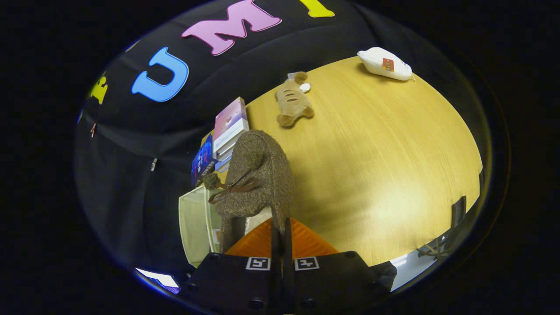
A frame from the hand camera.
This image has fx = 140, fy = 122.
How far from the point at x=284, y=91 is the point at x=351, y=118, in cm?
25.2
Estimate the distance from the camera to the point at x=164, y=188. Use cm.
75.2
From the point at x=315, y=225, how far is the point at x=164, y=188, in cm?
104.2
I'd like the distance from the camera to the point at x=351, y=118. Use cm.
34.3
